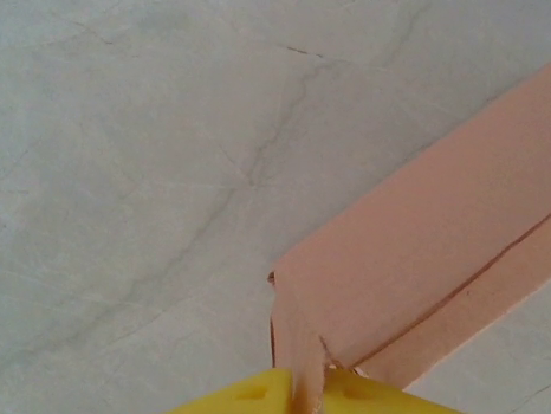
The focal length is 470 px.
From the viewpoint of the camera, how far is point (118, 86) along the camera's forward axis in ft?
0.747

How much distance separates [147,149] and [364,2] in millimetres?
128

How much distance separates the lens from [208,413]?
71mm

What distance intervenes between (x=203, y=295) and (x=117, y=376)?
5.2 cm

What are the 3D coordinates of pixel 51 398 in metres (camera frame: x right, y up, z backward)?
(-0.099, -0.085, -0.208)

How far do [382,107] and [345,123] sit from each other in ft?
0.064

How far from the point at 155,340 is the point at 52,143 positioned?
0.343 feet

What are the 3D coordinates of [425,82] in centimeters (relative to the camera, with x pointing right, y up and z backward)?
(7.2, 6.0, -22.0)

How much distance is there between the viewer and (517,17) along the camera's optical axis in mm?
223

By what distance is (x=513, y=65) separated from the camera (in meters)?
0.219

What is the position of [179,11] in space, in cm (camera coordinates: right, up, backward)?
(-4.7, 9.6, -23.2)

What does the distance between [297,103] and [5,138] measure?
0.459ft

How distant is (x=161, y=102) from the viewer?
0.225 meters

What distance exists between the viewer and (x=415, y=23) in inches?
8.86

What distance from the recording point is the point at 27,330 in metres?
0.213

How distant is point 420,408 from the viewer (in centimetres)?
7.0

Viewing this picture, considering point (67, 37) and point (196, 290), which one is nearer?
point (196, 290)

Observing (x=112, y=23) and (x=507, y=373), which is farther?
(x=112, y=23)

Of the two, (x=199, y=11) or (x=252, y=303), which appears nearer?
(x=252, y=303)

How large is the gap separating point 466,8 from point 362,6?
51 mm

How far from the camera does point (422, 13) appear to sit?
226 millimetres
